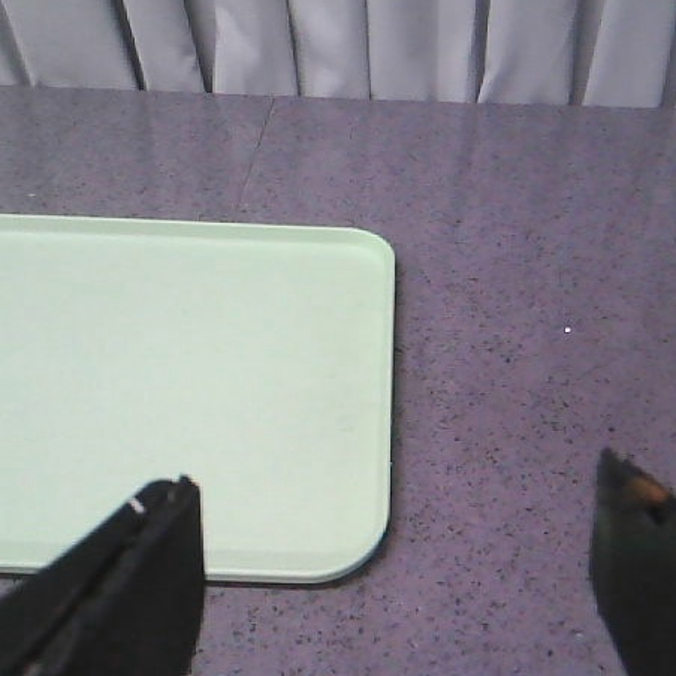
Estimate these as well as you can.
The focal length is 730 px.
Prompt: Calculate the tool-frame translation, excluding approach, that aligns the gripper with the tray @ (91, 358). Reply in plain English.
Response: Move the gripper 16.7 cm left and 9.3 cm down.

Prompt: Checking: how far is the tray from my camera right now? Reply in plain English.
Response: Maybe 41.7 cm.

